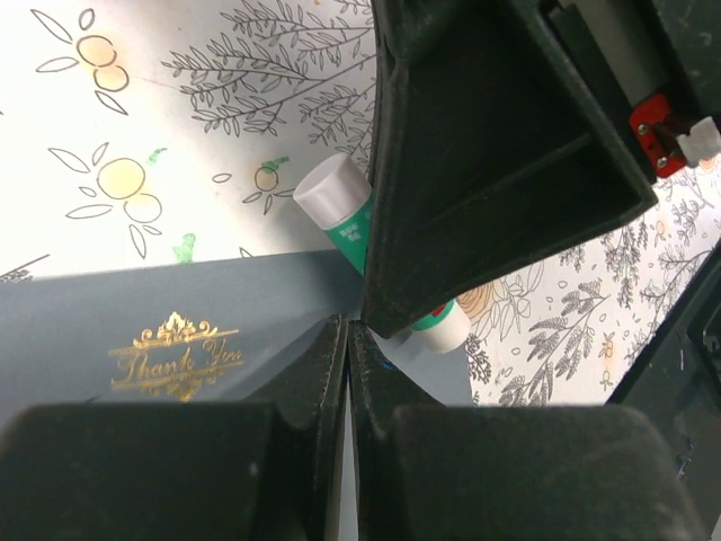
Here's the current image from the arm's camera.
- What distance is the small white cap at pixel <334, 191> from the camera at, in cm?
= 11.9
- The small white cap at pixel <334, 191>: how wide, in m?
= 0.019
